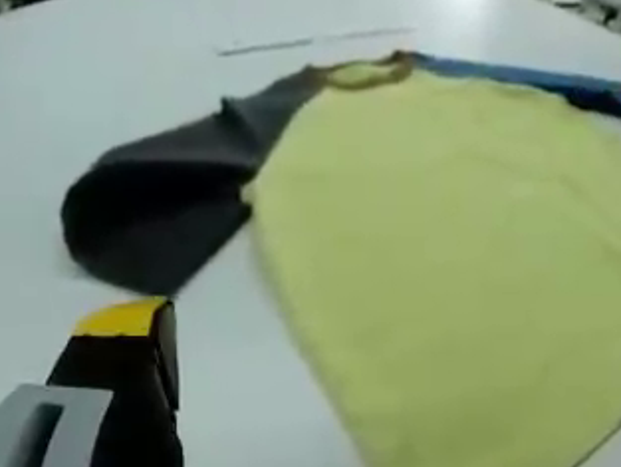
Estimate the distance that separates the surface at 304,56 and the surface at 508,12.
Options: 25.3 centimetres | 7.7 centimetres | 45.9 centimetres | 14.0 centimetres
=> 45.9 centimetres
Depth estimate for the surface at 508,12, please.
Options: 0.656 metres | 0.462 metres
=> 0.656 metres
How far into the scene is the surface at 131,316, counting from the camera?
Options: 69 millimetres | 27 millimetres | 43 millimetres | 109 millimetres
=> 109 millimetres
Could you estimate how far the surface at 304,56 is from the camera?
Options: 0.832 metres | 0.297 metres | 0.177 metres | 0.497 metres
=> 0.497 metres
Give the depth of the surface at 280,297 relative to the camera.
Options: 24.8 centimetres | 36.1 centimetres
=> 24.8 centimetres
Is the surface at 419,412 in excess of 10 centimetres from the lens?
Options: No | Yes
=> Yes
